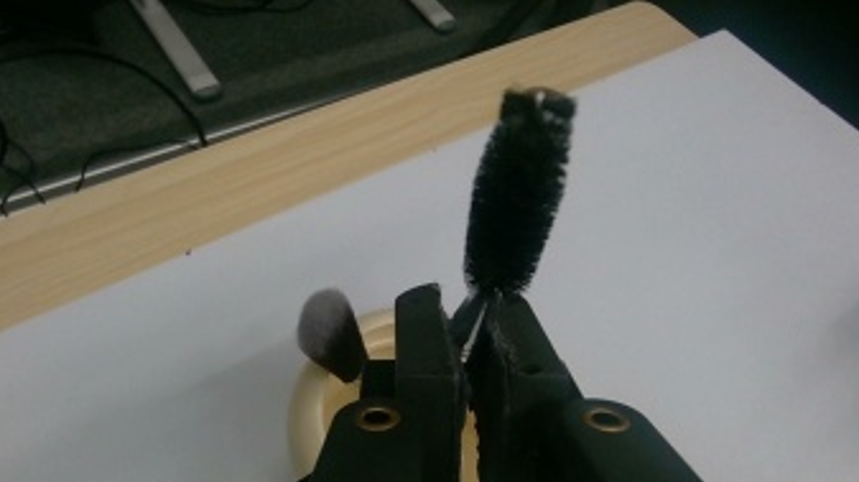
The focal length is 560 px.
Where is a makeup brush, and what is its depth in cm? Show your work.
Pixel: (327, 330)
Edges: (312, 293), (347, 381)
Size in pixels = √((347 − 312)² + (381 − 293)²) = 95 px
Real size ≈ 3.6 cm
Distance = focal length × real size / size in pixels = 560 × 3.6 / 95 = 21.2 cm
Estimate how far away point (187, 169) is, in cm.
41.5
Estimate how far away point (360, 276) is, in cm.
36.4
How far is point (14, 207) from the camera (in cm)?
113.0
